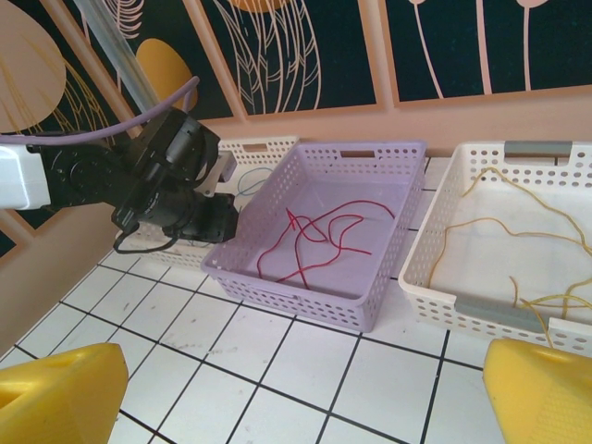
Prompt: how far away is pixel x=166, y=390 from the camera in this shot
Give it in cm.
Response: 49.4

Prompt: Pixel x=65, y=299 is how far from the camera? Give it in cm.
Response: 72.4

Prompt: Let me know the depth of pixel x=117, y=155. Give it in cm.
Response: 35.7

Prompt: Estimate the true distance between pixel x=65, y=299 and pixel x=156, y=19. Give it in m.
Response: 0.607

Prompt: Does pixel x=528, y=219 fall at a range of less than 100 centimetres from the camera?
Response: Yes

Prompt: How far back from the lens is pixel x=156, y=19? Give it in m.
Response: 0.766

